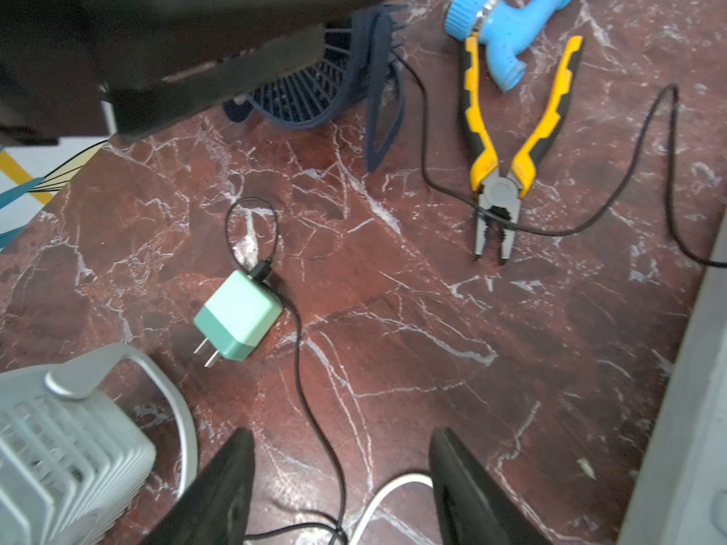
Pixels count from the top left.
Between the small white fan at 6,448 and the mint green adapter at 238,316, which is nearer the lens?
small white fan
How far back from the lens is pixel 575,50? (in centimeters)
23.0
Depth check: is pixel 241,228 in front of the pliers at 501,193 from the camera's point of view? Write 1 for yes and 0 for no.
0
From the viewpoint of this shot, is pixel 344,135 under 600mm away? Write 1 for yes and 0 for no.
1
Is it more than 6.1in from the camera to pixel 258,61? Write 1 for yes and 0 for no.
0
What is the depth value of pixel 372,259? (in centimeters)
22.6
